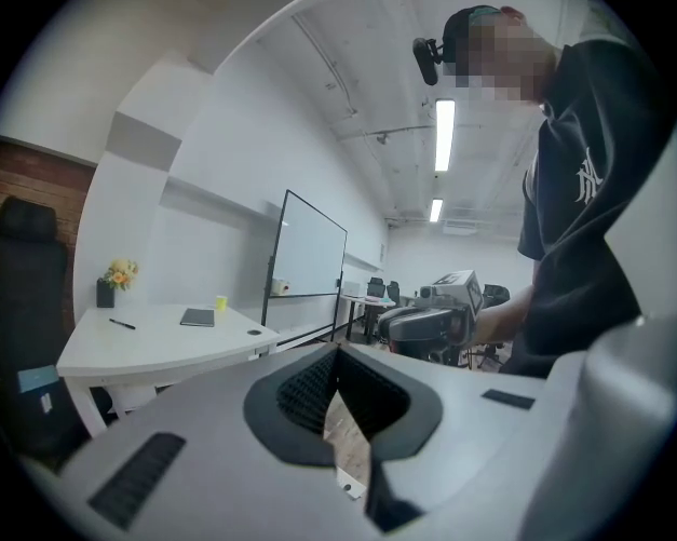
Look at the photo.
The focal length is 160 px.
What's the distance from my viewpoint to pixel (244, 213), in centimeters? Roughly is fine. Its depth is about 122 centimeters.
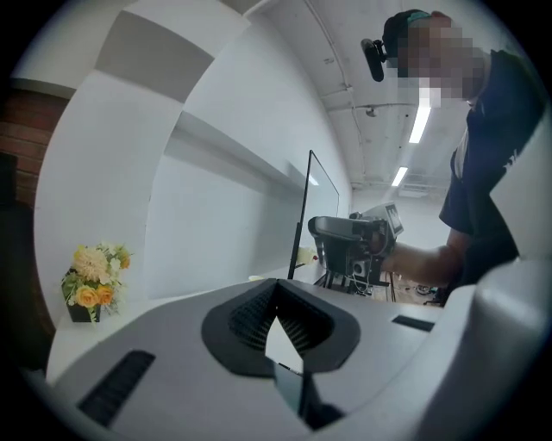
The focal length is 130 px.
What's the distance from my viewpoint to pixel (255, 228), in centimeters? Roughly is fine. Its depth is about 96 centimeters.
